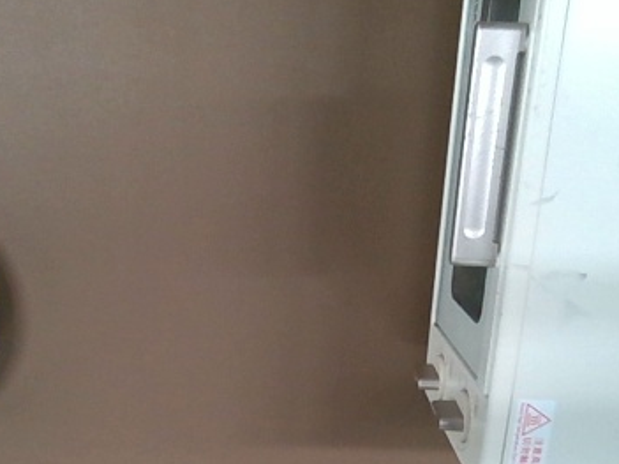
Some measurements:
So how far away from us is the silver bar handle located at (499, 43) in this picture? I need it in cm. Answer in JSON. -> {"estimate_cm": 36.5}
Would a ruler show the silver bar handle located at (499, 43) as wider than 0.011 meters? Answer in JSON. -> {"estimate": true}
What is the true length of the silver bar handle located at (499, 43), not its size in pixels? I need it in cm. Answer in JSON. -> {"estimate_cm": 13.4}
